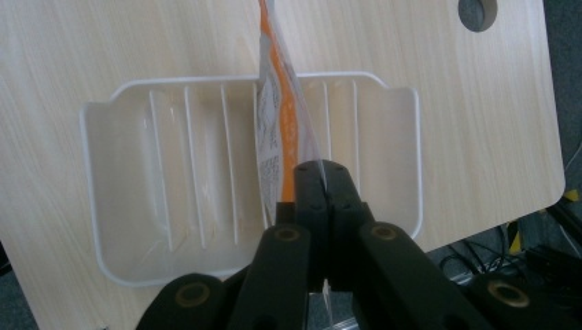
depth at the tray at (136, 165) (cm): 27.3
the spot at pixel (81, 230) camera range (cm): 27.4
d(the spot at pixel (390, 33), the tray at (136, 165)) (cm): 28.0
camera depth of the spot at pixel (142, 206) (cm): 27.6
depth of the spot at pixel (232, 65) (cm): 28.0
